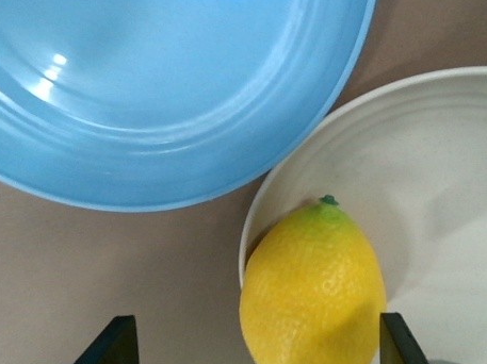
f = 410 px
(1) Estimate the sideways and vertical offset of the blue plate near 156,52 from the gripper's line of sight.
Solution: left by 4.2 centimeters, then up by 10.6 centimeters
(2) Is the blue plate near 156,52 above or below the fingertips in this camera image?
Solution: above
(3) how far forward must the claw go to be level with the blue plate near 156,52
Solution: 1.4 centimeters
